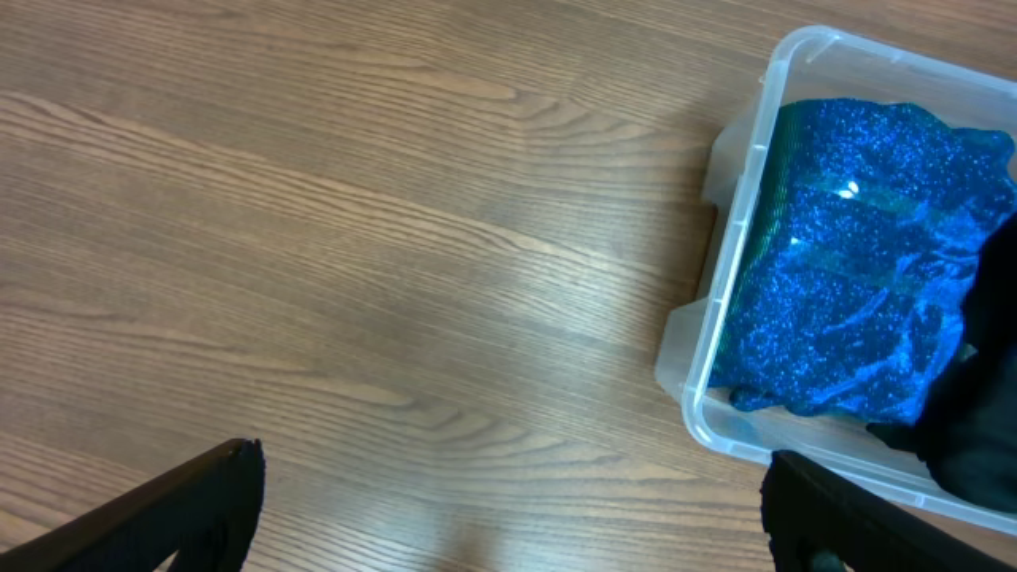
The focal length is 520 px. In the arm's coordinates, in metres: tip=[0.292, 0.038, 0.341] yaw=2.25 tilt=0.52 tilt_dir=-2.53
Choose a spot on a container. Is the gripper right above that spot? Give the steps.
Container: pixel (828, 64)
Where the gripper would land: (494, 353)
Gap right in the image ≈ 0.217 m
Gap up in the image ≈ 0.199 m
Image right, in the arm's axes = (cos(yaw), sin(yaw)) = (cos(2.25), sin(2.25)) = (-0.628, 0.778)
Image up, in the arm's axes = (-sin(yaw), cos(yaw)) = (-0.778, -0.628)
Move = gap right × image right + gap up × image up = 0.217 × (-0.628, 0.778) + 0.199 × (-0.778, -0.628) = (-0.291, 0.044) m
New position = tip + move = (0.292, 0.038) + (-0.291, 0.044) = (0.001, 0.082) m
Distance to move = √((-0.291)² + 0.044²) = 0.294 m
Lined up (within 0.02 m)? 0.294 ≥ 0.02, so no
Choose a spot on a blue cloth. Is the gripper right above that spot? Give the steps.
Blue cloth: pixel (887, 189)
Where the gripper would land: (494, 353)
Gap right in the image ≈ 0.245 m
Gap up in the image ≈ 0.113 m
Image right, in the arm's axes = (cos(yaw), sin(yaw)) = (cos(2.25), sin(2.25)) = (-0.628, 0.778)
Image up, in the arm's axes = (-sin(yaw), cos(yaw)) = (-0.778, -0.628)
Move = gap right × image right + gap up × image up = 0.245 × (-0.628, 0.778) + 0.113 × (-0.778, -0.628) = (-0.242, 0.120) m
New position = tip + move = (0.292, 0.038) + (-0.242, 0.120) = (0.050, 0.158) m
Distance to move = √((-0.242)² + 0.120²) = 0.270 m
Lined up (within 0.02 m)? 0.270 ≥ 0.02, so no
